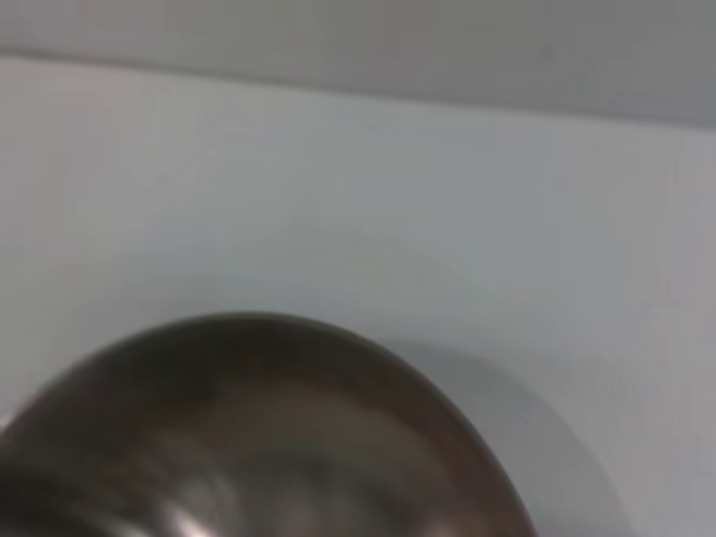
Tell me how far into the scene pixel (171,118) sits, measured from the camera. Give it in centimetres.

41.8

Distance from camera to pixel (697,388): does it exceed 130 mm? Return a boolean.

True

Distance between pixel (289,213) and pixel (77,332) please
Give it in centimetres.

12.1

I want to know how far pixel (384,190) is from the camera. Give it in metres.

0.361

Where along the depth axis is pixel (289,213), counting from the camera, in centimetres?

36.4

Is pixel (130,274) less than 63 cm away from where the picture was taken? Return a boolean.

True

